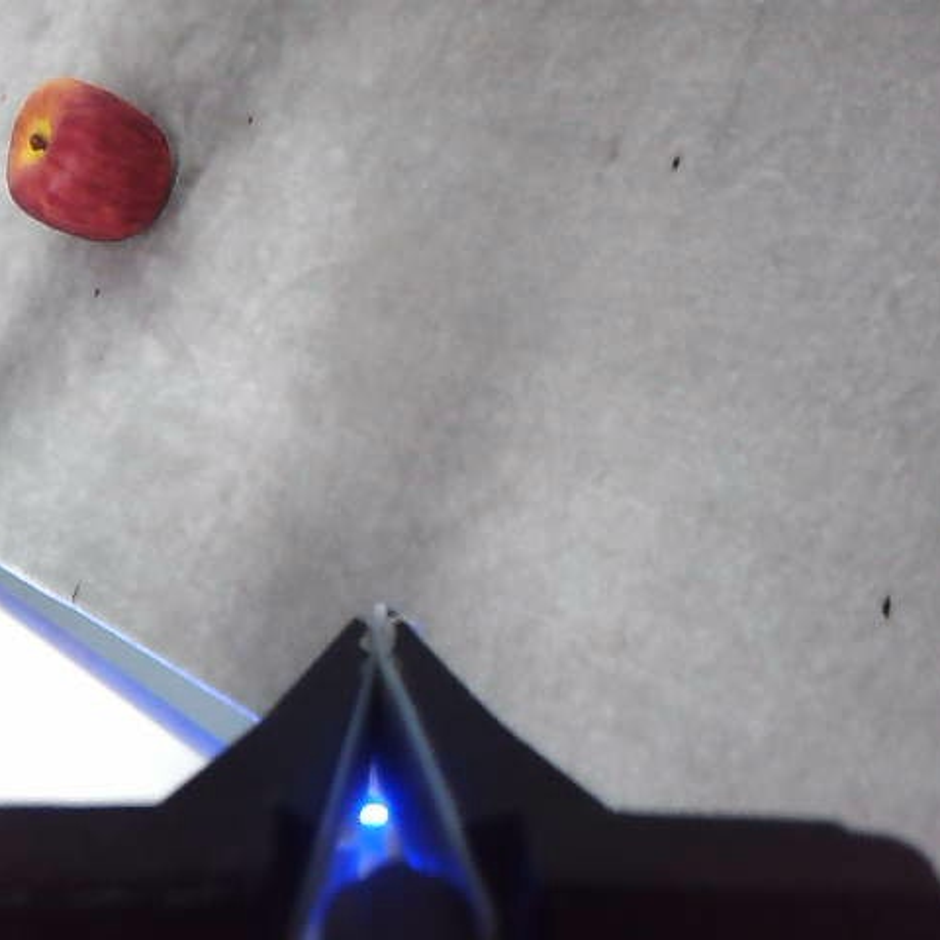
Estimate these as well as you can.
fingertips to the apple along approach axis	31.7 centimetres.
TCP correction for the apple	Left by 13.6 centimetres, up by 5.4 centimetres.
